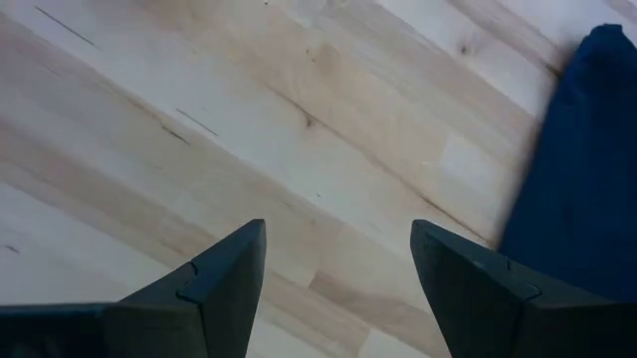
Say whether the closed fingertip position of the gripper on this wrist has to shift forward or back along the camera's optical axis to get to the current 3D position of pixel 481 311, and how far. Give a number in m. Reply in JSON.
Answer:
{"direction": "back", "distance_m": 0.037}

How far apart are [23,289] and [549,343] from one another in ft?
0.700

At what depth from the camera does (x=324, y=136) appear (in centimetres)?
19.4

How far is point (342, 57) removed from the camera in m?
0.201

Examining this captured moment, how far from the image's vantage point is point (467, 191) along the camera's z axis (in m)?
0.210

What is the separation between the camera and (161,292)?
5.9cm

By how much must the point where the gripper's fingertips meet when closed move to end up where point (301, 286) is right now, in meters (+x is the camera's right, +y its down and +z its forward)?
(-0.020, 0.043, 0.076)

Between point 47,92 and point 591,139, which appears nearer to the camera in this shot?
point 47,92

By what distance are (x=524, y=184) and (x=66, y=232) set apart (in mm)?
274

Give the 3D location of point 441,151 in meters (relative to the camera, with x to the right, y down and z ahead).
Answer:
(0.080, -0.018, 0.208)

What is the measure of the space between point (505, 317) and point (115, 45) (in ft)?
0.692

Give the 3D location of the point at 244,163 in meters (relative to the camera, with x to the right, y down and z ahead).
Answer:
(-0.041, -0.009, 0.184)

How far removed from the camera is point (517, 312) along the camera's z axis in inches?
2.45

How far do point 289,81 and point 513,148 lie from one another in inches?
6.17

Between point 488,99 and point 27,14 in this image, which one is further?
point 488,99

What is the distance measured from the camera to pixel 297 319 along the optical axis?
0.183 m

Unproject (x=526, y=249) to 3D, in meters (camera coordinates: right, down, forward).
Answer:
(0.137, 0.046, 0.211)

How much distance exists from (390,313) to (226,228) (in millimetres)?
110

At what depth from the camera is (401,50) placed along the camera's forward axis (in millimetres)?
209

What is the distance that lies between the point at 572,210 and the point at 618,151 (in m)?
0.055

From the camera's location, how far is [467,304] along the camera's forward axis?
77 mm

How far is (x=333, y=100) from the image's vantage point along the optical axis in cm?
19.7

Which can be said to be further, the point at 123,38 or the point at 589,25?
the point at 589,25

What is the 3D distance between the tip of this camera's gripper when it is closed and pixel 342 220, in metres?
0.084

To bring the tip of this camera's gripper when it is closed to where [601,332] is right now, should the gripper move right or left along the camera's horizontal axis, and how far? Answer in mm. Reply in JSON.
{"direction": "right", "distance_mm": 31}
